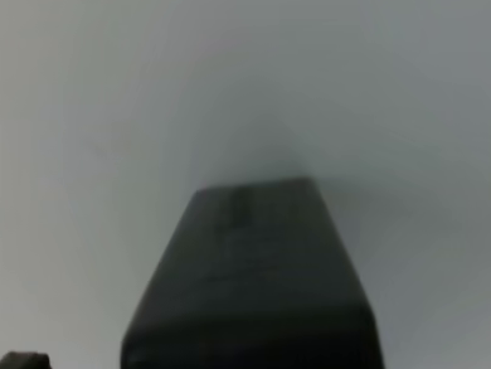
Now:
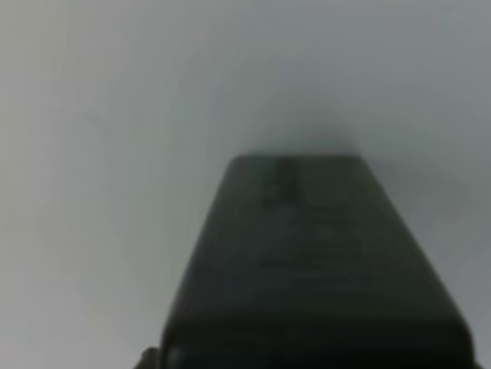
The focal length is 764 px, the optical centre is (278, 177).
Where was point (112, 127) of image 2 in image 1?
[107, 154]
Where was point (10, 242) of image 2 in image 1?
[17, 262]
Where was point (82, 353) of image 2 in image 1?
[85, 363]
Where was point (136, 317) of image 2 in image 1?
hidden
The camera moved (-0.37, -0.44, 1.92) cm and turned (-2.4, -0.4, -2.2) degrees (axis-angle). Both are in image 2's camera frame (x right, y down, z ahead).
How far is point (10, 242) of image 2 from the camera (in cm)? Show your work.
Match in image 1: (17, 262)
Lens distortion: small
Corrected for the turn = (17, 262) rotated by (2.4, 0.4, 2.2) degrees = (21, 220)
Shift in y = 220 - 242 = -22 px
Pixels from centre = 220 - 177 = 43 px
Depth = (focal length * move down - pixels from centre * move ahead) / shift = (764 * (-0.44) - 43 * 1.92) / (-22) = (-336.16 - 82.56) / (-22) = -418.72 / (-22) = 19.0 cm
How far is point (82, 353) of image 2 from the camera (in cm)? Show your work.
Match in image 1: (85, 363)
Lens distortion: small
Corrected for the turn = (85, 363) rotated by (2.4, 0.4, 2.2) degrees = (86, 322)
Shift in y = 322 - 353 = -31 px
Pixels from centre = 322 - 177 = 145 px
Depth = (focal length * move down - pixels from centre * move ahead) / shift = (764 * (-0.44) - 145 * 1.92) / (-31) = (-336.16 - 278.4) / (-31) = -614.56 / (-31) = 19.8 cm
